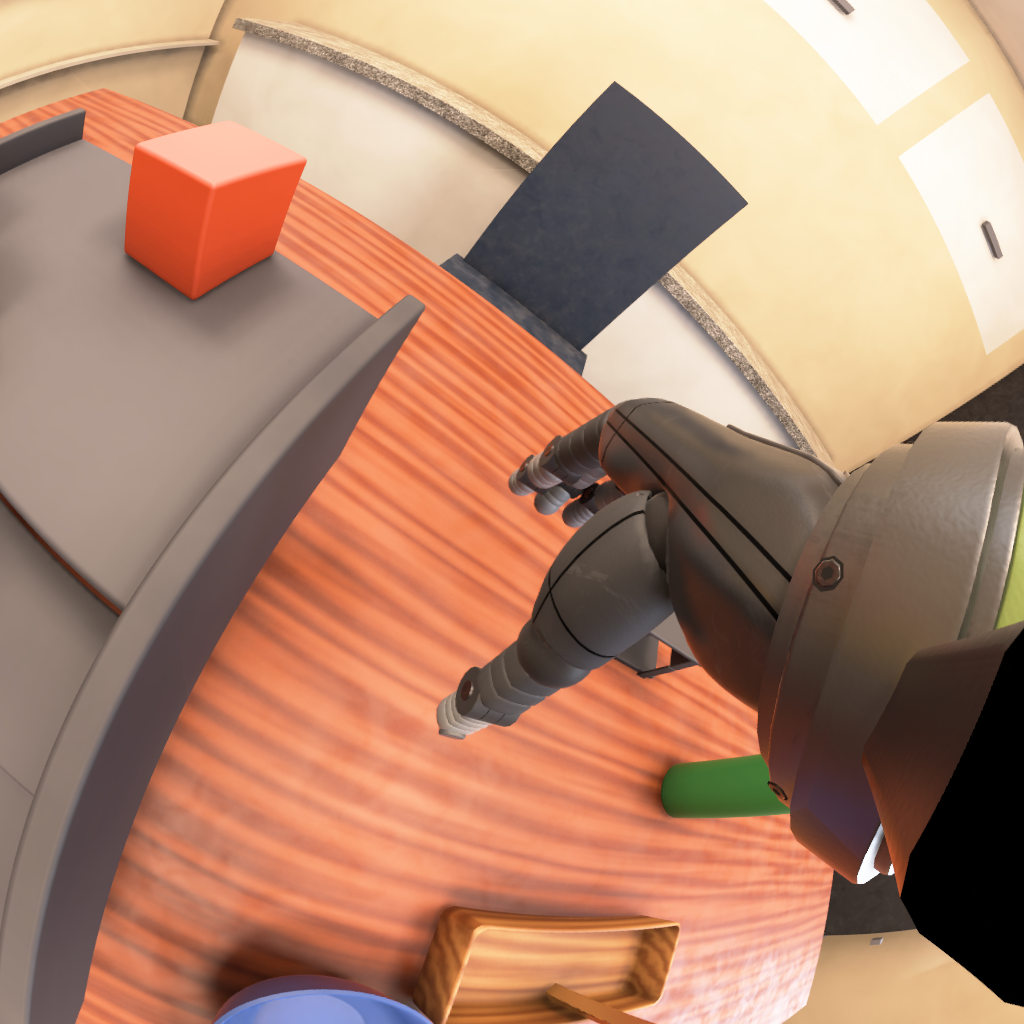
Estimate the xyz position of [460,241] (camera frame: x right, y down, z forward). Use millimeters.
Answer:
(-189, -994, 1386)

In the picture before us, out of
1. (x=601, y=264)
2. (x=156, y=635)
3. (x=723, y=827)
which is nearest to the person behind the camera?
(x=156, y=635)

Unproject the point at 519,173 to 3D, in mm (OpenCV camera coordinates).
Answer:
(25, -1126, 1148)

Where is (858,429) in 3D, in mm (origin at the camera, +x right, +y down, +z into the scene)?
(1804, -429, 1744)

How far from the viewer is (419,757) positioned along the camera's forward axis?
0.822 ft

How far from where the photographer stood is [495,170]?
3.789 ft

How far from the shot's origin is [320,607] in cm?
25.8

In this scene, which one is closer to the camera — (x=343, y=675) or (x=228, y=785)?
(x=228, y=785)

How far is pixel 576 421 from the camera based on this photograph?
52.4cm

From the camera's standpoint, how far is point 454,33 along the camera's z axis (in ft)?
3.081

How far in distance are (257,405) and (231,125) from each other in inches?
4.91

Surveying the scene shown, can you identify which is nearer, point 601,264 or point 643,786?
point 643,786

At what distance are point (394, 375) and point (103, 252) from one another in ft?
0.952

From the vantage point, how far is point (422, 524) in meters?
0.333

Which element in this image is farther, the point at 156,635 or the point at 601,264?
the point at 601,264

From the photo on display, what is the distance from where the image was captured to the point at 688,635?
0.067 metres

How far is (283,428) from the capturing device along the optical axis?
0.104 meters

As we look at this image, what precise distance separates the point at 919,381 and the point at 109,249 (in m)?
2.597

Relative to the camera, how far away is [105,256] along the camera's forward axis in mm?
97

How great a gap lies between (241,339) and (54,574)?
0.113 m

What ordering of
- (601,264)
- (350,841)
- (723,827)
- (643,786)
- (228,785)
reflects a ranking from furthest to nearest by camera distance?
(601,264), (723,827), (643,786), (350,841), (228,785)

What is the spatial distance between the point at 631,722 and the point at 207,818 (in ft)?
1.158

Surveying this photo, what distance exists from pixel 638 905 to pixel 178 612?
0.438 meters
